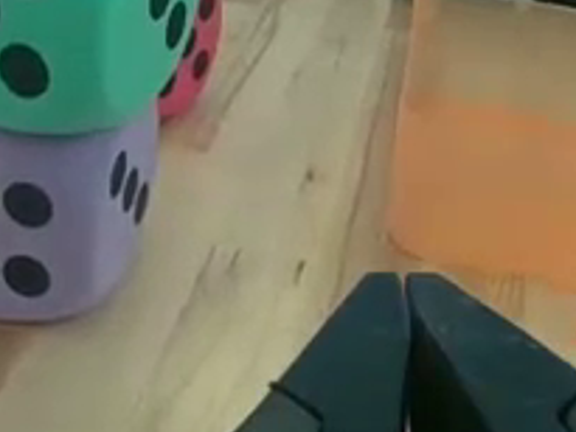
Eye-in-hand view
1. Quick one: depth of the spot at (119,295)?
That's 35 cm.
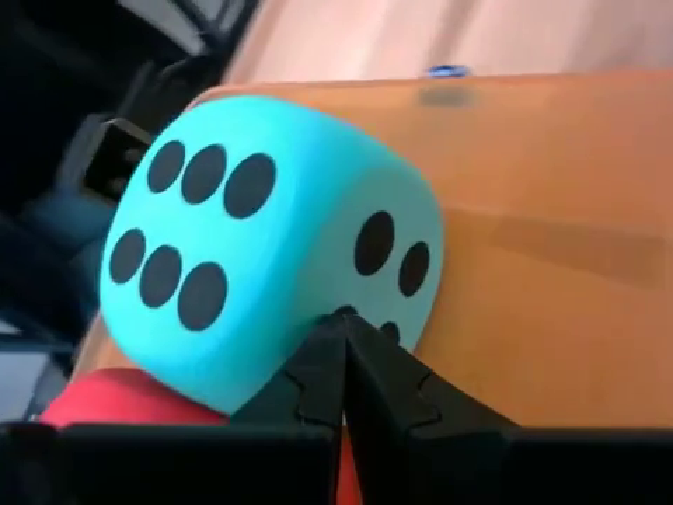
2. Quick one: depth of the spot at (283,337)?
That's 10 cm.
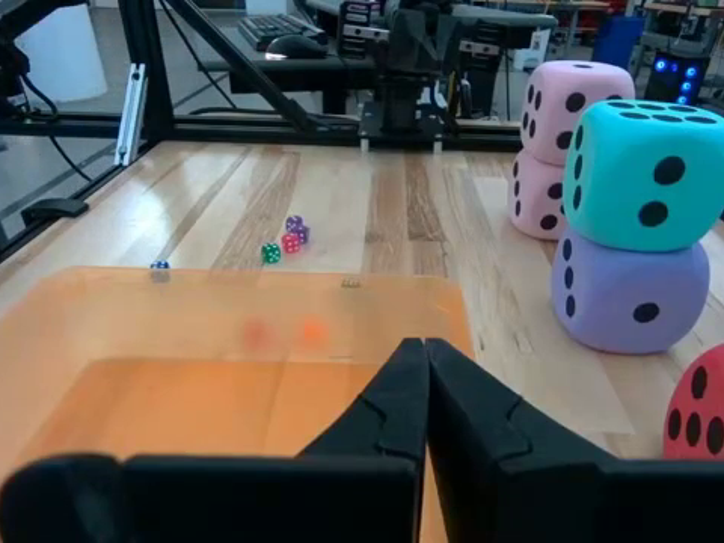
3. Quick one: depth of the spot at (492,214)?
That's 55 cm.
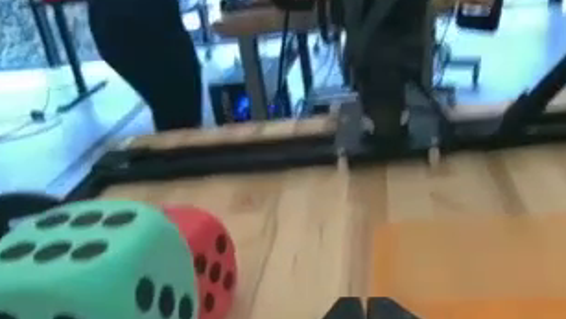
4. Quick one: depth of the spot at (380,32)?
That's 43 cm.
